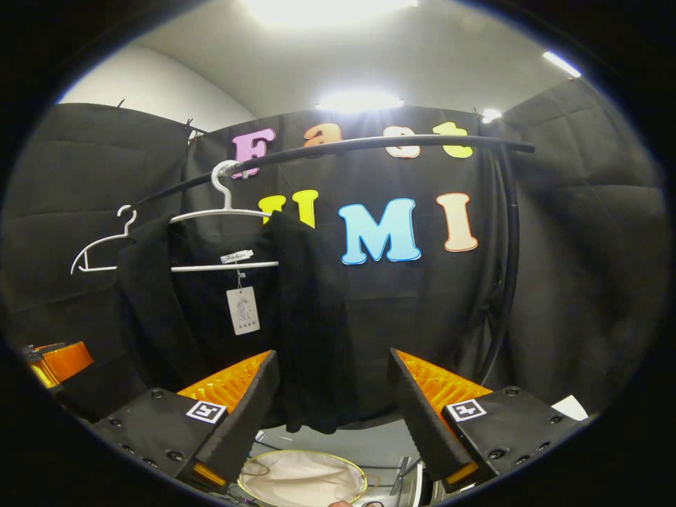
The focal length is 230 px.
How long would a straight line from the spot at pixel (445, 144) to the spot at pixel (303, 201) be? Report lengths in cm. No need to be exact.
about 86 centimeters
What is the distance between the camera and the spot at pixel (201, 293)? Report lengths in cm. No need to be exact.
about 30 centimeters
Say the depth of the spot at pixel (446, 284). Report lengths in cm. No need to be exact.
about 92 centimeters
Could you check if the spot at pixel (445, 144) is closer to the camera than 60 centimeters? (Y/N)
Y
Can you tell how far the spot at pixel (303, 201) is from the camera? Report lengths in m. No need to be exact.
about 1.03 meters
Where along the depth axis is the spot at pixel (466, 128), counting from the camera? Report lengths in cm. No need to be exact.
about 96 centimeters
